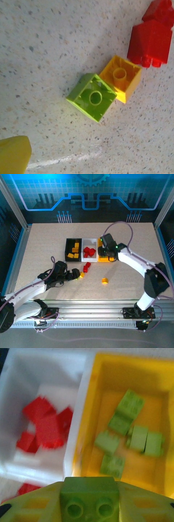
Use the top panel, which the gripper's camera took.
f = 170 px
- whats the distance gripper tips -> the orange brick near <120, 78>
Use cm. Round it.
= 8
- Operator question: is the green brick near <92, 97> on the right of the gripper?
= no
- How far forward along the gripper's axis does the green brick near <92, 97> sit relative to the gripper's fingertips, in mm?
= 59
